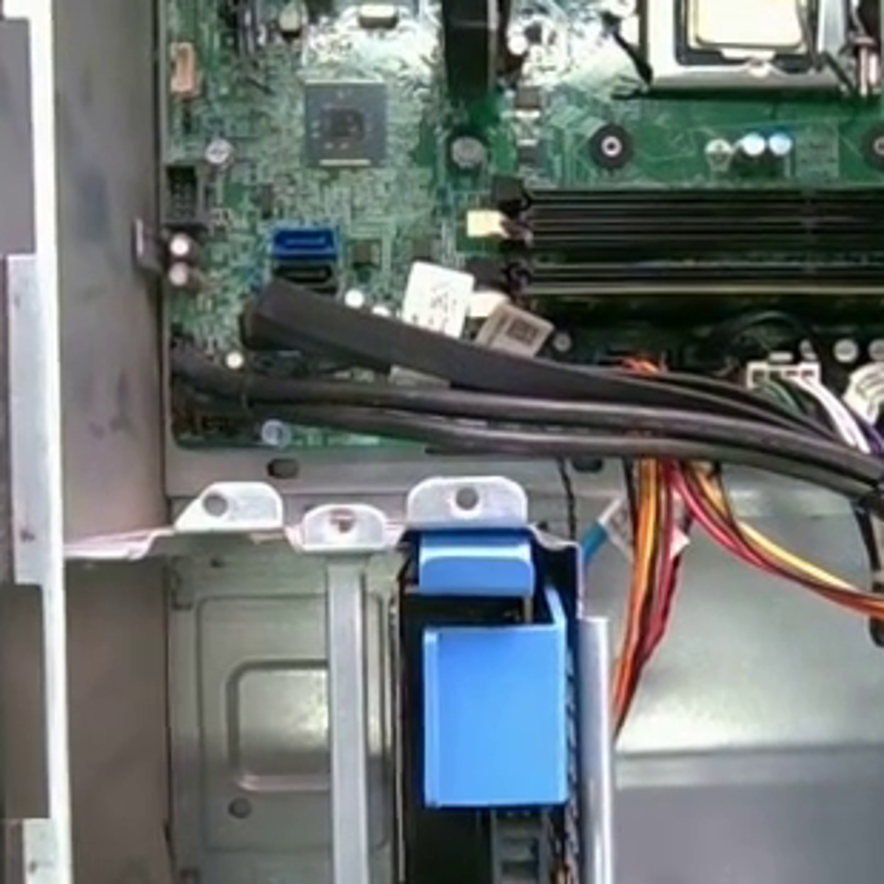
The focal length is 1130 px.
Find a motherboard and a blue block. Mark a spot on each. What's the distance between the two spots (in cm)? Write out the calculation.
Motherboard: at (688, 92), depth ≈ 30.3 cm
Blue block: at (497, 682), depth ≈ 16.4 cm
Gap across the image ≈ 14.7 cm
Depth gap = 30.3 - 16.4 = 13.9 cm
Total distance = sqrt(gap across the image^2 + depth gap^2) = sqrt(14.7^2 + 13.9^2) = 20.2 cm
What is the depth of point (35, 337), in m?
0.151
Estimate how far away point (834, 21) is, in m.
0.299
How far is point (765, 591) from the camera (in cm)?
32.3
